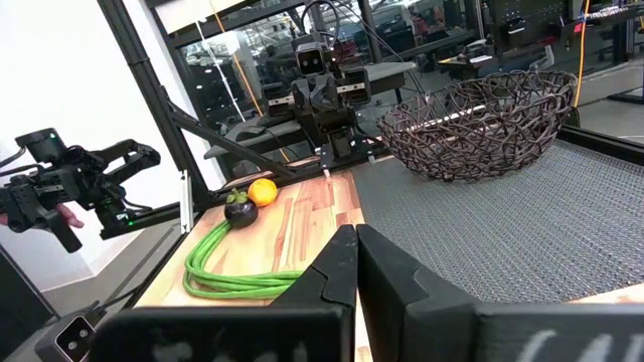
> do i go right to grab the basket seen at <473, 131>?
yes
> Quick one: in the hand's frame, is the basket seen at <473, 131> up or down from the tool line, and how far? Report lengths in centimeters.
3.8 centimeters down
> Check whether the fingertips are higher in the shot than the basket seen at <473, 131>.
no
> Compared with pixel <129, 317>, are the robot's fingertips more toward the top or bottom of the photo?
top
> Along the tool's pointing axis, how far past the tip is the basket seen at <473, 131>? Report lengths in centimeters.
about 34.7 centimeters
